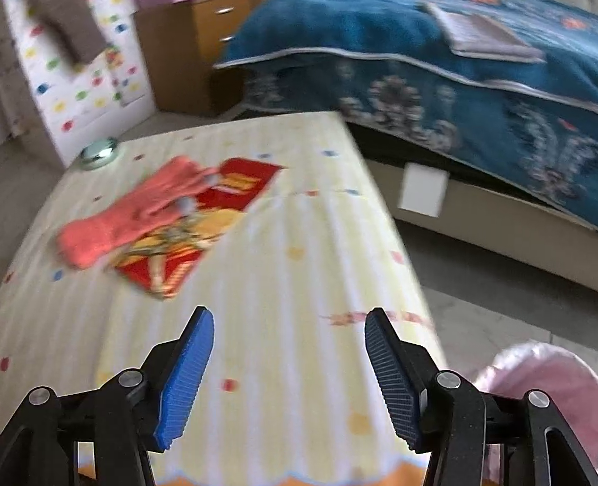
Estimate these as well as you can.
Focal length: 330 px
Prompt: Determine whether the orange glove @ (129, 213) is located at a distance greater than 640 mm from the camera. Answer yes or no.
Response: no

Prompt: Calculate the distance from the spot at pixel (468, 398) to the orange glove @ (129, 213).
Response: 338 mm

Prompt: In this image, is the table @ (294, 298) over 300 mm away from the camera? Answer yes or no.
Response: no

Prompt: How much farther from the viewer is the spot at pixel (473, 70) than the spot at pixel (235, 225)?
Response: 63 mm

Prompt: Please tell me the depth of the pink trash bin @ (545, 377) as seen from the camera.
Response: 346 mm

